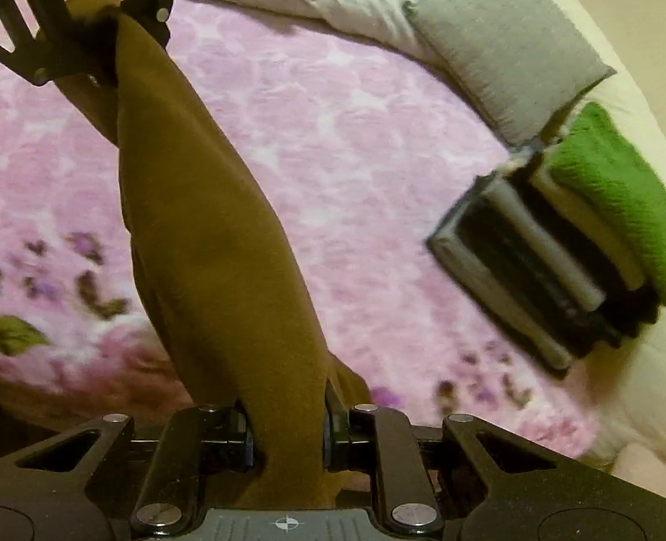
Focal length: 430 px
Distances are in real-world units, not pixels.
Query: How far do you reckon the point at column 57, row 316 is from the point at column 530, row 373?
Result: 693 millimeters
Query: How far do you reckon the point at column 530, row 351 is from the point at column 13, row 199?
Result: 815 millimeters
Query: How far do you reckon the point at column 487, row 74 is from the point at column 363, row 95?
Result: 290 millimeters
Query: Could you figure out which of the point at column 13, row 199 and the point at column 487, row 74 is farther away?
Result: the point at column 487, row 74
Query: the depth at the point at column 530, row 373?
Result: 646 millimeters
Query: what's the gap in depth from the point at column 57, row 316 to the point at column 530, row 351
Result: 258 millimeters
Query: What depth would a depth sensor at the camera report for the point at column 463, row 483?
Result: 71 millimeters
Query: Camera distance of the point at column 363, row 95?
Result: 797 millimeters
